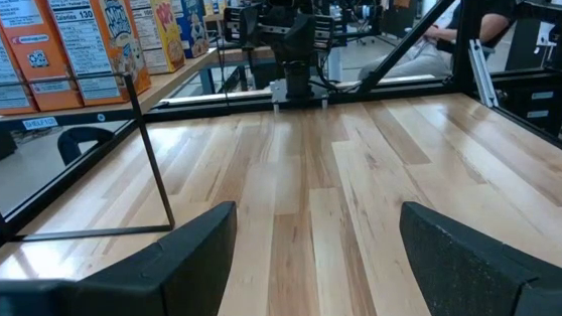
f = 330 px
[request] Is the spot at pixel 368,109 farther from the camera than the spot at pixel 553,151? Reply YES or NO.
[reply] YES
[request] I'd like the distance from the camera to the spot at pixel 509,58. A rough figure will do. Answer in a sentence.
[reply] In this image, the depth of the spot at pixel 509,58 is roughly 336 centimetres.
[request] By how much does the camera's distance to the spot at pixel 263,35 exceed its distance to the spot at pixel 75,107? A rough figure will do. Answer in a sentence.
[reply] The spot at pixel 263,35 sits deeper in the scene than the spot at pixel 75,107, by 20 centimetres.
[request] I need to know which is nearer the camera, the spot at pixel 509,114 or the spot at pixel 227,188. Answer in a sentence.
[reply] In the comparison between the spot at pixel 509,114 and the spot at pixel 227,188, the closer to the camera is the spot at pixel 227,188.
